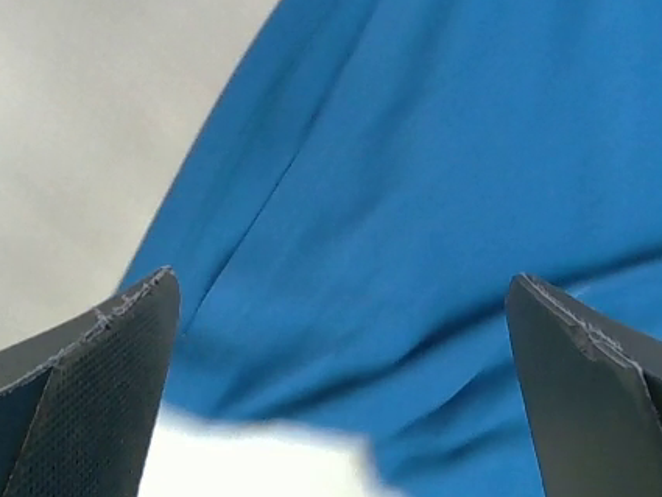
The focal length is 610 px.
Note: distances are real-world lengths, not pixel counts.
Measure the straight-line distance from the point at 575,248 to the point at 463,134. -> Approximately 4.3 inches.
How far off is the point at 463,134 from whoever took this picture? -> Approximately 13.4 inches.
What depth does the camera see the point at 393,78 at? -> Approximately 12.7 inches.
